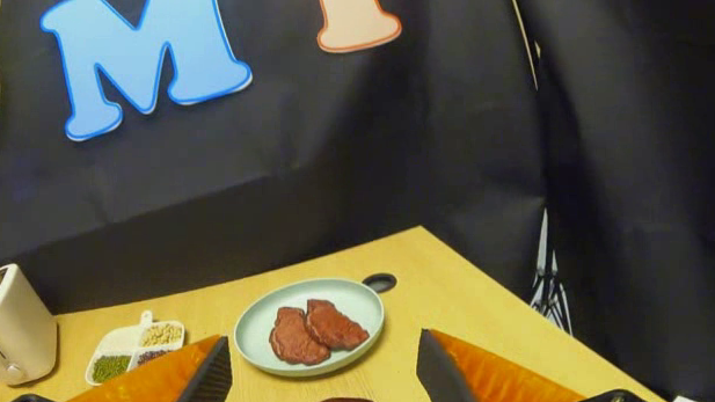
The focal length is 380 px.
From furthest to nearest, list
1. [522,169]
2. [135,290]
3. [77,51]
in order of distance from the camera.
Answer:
[522,169] → [135,290] → [77,51]

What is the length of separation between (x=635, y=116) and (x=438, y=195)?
0.436m

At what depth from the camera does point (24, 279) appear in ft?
1.549

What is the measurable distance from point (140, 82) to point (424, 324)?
24.61 inches

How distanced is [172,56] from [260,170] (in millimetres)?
287

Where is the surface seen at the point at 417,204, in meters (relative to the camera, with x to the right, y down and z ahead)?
(0.119, 0.009, 0.732)

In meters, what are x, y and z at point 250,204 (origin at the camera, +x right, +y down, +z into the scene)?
(-0.188, 0.008, 0.644)

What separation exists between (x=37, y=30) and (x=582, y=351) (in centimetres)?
100.4

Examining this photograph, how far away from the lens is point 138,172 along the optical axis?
576mm

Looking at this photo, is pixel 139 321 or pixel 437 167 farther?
pixel 437 167

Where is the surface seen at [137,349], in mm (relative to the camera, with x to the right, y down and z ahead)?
(-316, 256, 442)

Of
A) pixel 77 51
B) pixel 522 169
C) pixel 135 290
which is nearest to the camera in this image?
pixel 77 51

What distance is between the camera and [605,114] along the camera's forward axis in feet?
1.854

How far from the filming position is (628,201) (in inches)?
22.17

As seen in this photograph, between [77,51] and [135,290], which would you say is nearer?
[77,51]

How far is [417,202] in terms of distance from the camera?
0.730 meters

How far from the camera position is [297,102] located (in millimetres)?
628

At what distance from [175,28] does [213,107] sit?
0.611 feet

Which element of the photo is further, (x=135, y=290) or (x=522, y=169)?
(x=522, y=169)

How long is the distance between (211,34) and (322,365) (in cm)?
61.0

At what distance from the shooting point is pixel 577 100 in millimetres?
597

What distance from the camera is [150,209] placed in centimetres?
59.4

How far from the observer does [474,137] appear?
27.95 inches
